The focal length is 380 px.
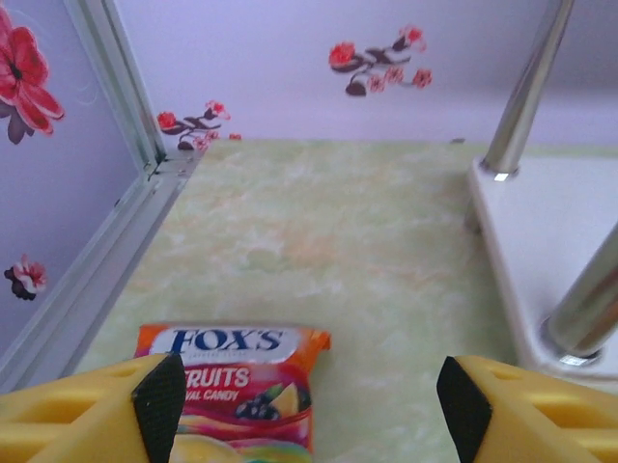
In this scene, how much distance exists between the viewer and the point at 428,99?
1.445 ft

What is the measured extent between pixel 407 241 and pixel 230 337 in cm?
18.4

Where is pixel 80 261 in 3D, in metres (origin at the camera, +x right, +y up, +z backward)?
(-0.243, -0.033, -0.401)

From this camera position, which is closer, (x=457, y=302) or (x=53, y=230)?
(x=457, y=302)

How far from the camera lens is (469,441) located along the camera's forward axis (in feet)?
0.258

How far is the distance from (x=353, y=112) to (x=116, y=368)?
1.408ft

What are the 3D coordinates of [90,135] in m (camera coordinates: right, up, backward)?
(-0.247, 0.108, -0.424)

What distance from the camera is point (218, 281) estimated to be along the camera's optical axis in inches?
12.84

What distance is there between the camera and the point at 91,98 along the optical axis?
0.422 metres

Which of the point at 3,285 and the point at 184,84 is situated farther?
the point at 184,84

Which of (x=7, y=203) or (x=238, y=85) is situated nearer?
(x=7, y=203)

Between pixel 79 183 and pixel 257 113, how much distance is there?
0.220 meters

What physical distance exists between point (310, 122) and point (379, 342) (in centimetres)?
30.2

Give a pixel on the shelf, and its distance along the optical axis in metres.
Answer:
(541, 241), 0.250 metres

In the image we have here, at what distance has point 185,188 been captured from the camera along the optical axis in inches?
16.85

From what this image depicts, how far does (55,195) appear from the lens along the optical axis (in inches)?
15.06

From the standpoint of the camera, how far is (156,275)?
0.335 m

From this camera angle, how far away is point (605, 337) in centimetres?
17.9
